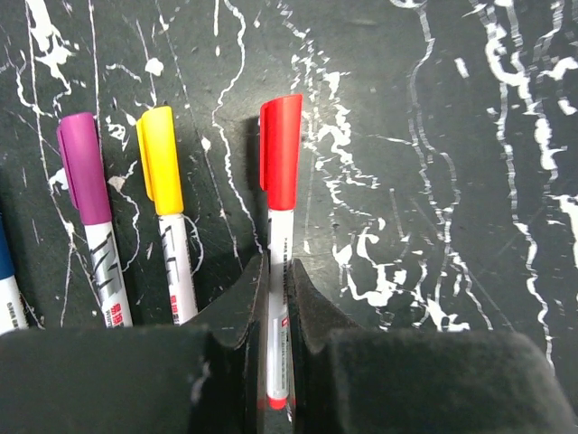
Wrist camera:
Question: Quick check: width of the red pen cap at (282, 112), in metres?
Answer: Approximately 0.015m.

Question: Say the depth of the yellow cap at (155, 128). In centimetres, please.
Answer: Approximately 13.5cm.

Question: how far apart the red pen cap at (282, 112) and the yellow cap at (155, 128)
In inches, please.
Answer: Approximately 2.0in.

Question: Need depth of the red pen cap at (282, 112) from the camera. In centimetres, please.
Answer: Approximately 12.4cm.

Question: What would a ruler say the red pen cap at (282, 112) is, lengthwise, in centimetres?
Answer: Approximately 4.0cm.

